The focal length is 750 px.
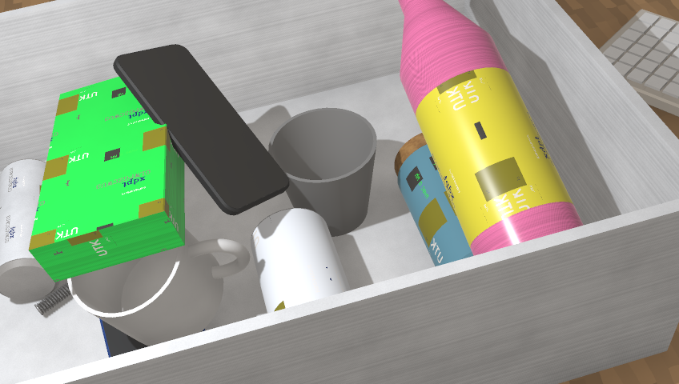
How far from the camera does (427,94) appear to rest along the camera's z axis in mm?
541

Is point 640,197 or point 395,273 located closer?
point 640,197

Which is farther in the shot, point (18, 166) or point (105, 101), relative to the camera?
point (18, 166)

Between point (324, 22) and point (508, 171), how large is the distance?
322 millimetres

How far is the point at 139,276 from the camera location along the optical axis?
2.051 feet

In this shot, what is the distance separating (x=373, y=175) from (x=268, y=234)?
157 millimetres

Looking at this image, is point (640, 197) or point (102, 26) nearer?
point (640, 197)

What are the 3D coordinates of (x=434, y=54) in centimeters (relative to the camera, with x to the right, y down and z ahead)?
(6.8, -10.0, 54.2)

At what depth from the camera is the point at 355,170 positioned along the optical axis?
1.981 feet

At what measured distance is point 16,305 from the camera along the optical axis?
651 millimetres

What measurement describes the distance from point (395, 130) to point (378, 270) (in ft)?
0.577

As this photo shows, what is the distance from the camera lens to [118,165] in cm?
54.0

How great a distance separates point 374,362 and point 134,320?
182 millimetres

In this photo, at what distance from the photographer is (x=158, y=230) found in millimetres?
506

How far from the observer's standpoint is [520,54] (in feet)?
2.192

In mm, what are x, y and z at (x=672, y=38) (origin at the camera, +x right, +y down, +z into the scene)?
(350, -162, 791)

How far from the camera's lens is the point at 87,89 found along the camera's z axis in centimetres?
62.3
